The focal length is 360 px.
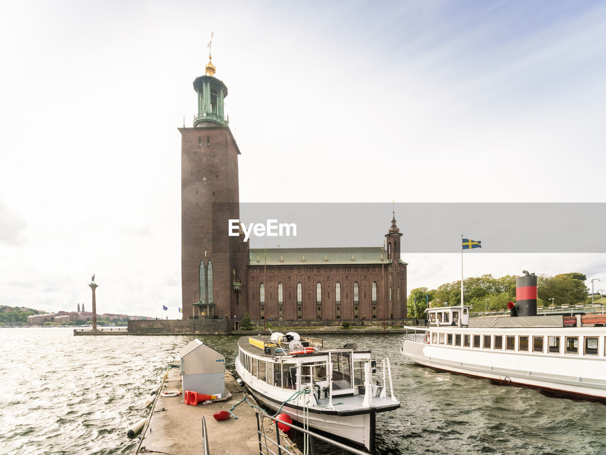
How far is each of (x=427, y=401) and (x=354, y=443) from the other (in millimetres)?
9859

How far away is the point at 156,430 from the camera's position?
13742 millimetres

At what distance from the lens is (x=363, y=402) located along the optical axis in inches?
565

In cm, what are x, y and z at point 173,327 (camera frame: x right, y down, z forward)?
(-2861, 2212, 7894)

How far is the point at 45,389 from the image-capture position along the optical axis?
28.7 m

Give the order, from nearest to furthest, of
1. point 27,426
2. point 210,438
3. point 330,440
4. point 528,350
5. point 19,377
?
point 330,440 → point 210,438 → point 27,426 → point 528,350 → point 19,377

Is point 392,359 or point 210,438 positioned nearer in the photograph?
point 210,438

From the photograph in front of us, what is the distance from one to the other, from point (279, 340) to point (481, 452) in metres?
10.9

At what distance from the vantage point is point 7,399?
1037 inches

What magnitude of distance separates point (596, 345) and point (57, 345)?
268 feet

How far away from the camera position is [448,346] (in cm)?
3203

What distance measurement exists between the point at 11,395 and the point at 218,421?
23.1 m

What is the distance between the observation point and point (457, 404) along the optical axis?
22.1 metres

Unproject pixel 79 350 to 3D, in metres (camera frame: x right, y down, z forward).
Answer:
(-35.16, 19.24, 56.16)

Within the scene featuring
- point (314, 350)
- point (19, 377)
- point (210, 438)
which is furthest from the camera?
point (19, 377)

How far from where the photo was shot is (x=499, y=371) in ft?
88.8

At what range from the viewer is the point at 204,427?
9.24 m

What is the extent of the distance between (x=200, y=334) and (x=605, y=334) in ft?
229

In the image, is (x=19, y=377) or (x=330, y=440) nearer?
(x=330, y=440)

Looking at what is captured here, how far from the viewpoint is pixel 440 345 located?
3319 centimetres

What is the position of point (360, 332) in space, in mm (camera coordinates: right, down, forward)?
(11876, 21831, 74375)

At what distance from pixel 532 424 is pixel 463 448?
5.52 meters

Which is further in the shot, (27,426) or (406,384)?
(406,384)
